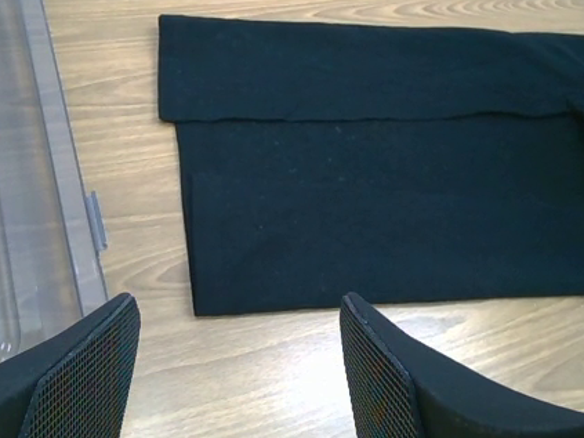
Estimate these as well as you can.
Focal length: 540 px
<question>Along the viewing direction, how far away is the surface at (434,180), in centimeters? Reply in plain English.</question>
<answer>That's 48.1 centimetres.</answer>
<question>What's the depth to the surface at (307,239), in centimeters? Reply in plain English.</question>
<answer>42.1 centimetres or so.</answer>
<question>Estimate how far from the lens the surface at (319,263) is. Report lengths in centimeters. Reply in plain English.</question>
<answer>That's 41.3 centimetres.</answer>
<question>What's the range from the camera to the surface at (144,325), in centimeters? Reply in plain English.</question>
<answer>About 36.3 centimetres from the camera.</answer>
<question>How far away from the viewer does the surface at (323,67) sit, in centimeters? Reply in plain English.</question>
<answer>Roughly 50.8 centimetres.</answer>
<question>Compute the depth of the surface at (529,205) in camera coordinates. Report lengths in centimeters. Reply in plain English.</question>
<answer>49.4 centimetres, roughly.</answer>
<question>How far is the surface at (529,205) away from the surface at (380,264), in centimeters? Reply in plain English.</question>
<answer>Best guess: 16.5 centimetres.</answer>
